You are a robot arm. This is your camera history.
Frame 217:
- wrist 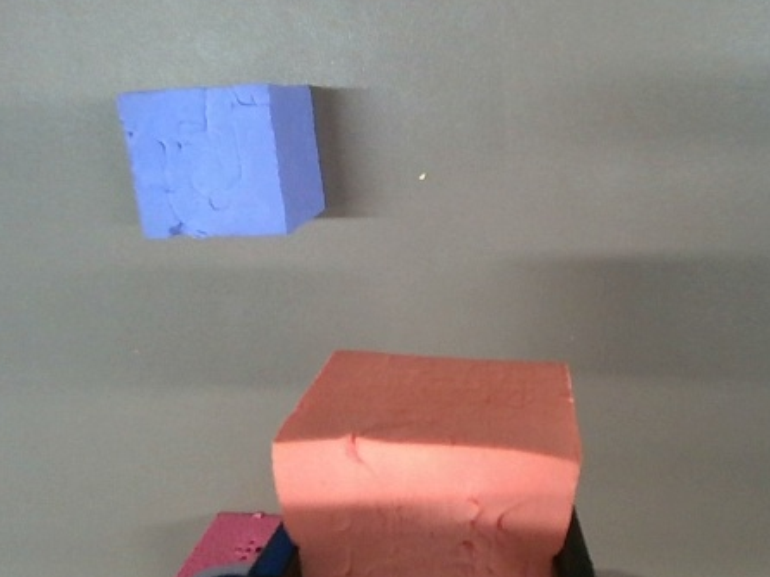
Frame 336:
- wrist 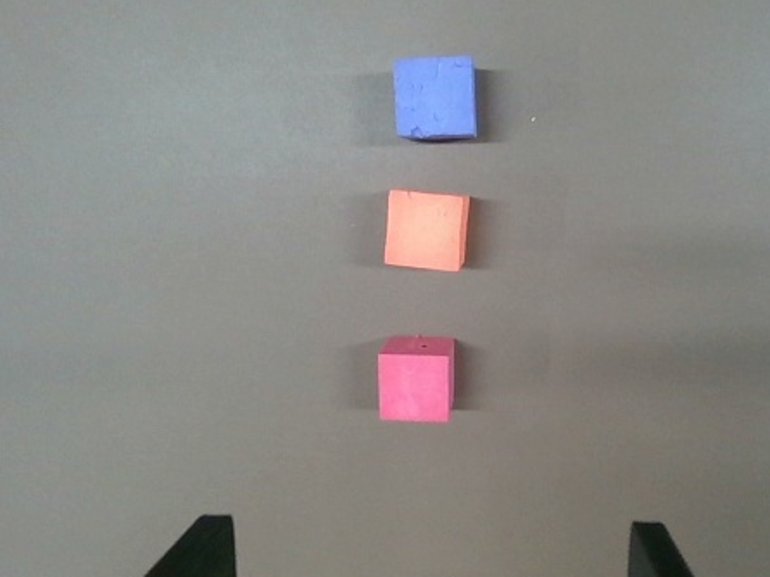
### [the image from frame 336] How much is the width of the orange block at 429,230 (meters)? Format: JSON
{"value_m": 0.065}

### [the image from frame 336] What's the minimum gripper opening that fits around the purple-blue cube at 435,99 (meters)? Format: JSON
{"value_m": 0.065}

